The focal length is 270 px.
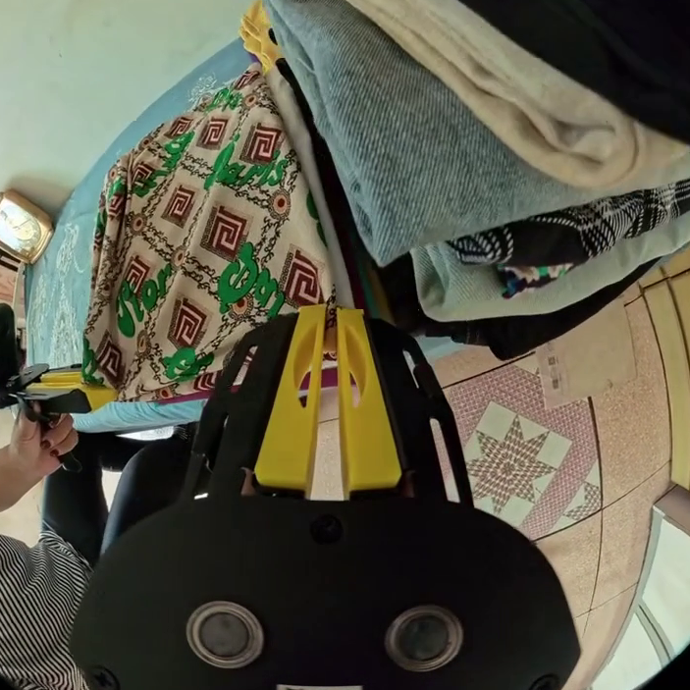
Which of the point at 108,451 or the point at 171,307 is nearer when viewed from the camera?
the point at 171,307

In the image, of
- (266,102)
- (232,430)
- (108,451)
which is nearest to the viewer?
(232,430)

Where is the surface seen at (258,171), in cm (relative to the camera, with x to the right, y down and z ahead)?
(-7.8, -15.7, 21.1)

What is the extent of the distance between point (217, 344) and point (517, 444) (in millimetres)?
876

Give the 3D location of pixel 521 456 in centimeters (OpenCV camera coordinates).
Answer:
(54.7, 35.6, 72.6)

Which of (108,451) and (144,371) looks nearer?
(144,371)

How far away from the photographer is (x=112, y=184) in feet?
0.783

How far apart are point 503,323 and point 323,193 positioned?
0.178 meters

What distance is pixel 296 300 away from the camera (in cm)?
21.3

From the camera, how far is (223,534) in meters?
0.044

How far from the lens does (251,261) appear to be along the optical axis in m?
0.219

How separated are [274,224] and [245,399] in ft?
0.602

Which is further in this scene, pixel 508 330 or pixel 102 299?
pixel 102 299

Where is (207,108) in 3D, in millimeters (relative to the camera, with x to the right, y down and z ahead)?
(-169, -290, 232)

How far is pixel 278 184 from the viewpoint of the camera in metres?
0.209

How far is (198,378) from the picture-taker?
0.756 ft

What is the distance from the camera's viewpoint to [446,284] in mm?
125

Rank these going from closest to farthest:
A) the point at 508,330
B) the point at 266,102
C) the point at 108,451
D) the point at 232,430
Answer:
the point at 232,430 < the point at 508,330 < the point at 266,102 < the point at 108,451

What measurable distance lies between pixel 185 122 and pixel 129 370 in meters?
0.313

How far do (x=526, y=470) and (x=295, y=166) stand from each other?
3.195 ft

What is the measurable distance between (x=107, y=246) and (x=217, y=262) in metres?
0.171

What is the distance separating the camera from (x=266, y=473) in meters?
0.062

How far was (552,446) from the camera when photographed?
0.694 meters
